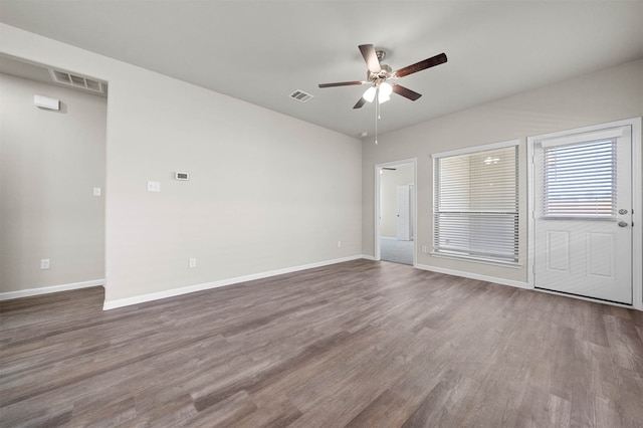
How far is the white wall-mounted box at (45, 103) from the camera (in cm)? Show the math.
Endpoints: (33, 100), (60, 106)
Actual span ≈ 37.8 cm
Span in pixels = √((60 − 33)² + (106 − 100)²) = 28 px
Focal length ≈ 240 px
Depth = focal length × actual span / span in pixels = 240 × 37.8 / 28 = 324.0 cm
